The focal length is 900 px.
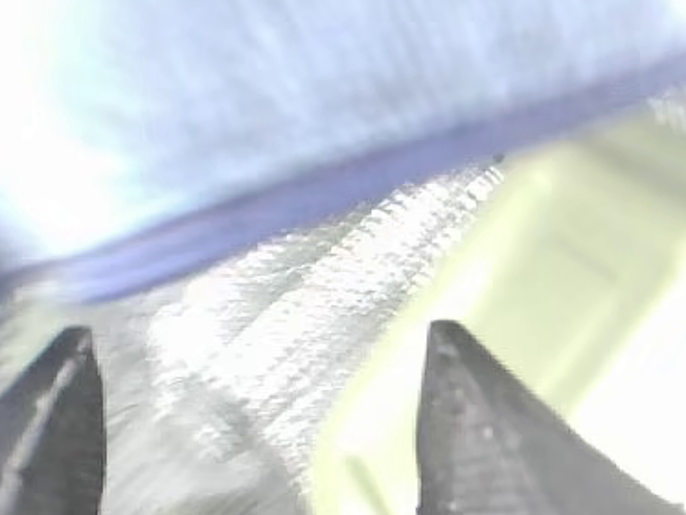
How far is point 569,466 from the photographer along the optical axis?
0.087 metres

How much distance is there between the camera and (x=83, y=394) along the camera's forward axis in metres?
0.104

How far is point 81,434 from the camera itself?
0.105 m

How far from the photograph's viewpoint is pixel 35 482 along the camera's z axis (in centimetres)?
8.6

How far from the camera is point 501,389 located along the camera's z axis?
0.100m

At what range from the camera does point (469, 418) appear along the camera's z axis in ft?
0.314
